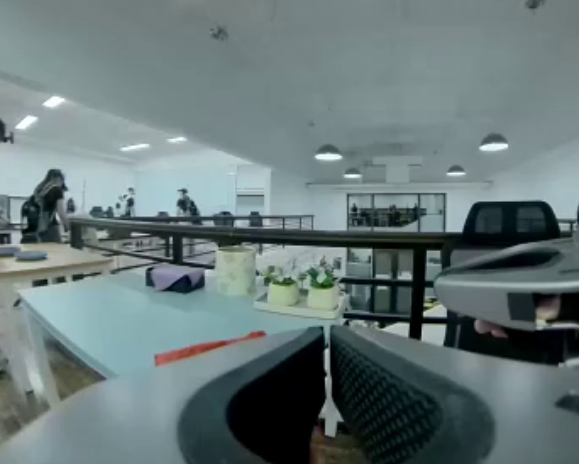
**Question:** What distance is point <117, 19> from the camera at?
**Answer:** 1.828 m

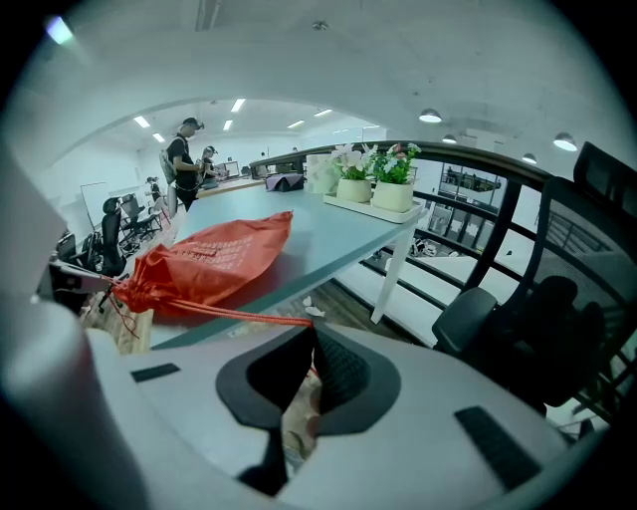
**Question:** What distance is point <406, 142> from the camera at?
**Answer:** 0.515 m

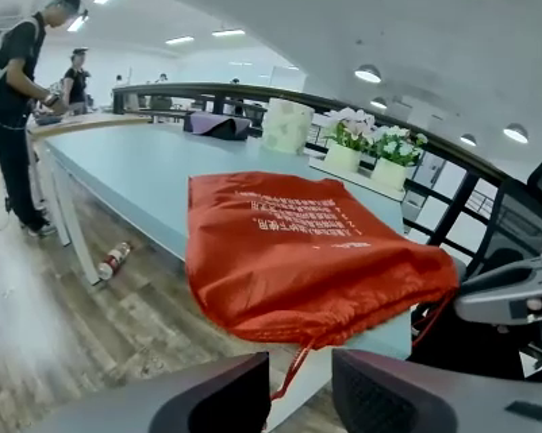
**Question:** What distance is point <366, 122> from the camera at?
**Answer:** 0.530 m

